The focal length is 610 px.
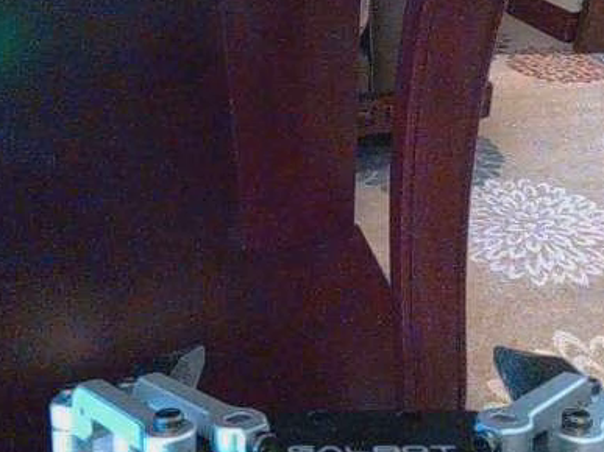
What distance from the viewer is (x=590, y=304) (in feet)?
3.04

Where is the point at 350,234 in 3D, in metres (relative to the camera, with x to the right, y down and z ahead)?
(0.075, 0.013, 0.930)

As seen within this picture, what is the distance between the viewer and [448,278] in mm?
558

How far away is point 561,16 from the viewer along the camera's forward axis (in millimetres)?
1868

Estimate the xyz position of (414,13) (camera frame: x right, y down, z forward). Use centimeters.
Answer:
(8.0, -15.2, 43.0)

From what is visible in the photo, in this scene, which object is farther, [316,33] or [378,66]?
[378,66]

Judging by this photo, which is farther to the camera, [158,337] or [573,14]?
[573,14]

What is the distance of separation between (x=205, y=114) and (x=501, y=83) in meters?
1.11

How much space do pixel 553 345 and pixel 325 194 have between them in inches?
15.36

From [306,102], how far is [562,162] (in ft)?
2.34

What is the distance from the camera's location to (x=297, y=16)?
29.15 inches

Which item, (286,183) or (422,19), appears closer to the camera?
(422,19)

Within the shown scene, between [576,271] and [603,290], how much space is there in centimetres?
5.2

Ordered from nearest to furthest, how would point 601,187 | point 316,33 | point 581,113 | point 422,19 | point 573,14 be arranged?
point 422,19 → point 316,33 → point 601,187 → point 581,113 → point 573,14

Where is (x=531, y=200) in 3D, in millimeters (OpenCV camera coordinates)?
(442, -50, 1160)

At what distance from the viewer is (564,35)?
1.86 meters

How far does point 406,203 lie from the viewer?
0.52m

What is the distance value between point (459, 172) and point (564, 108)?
3.680ft

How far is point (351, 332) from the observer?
0.78 m

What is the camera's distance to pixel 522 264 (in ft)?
3.31

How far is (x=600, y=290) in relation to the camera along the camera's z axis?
3.126 feet

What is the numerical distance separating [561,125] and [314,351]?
3.171 ft

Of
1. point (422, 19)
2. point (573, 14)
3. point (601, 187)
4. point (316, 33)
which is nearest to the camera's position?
point (422, 19)
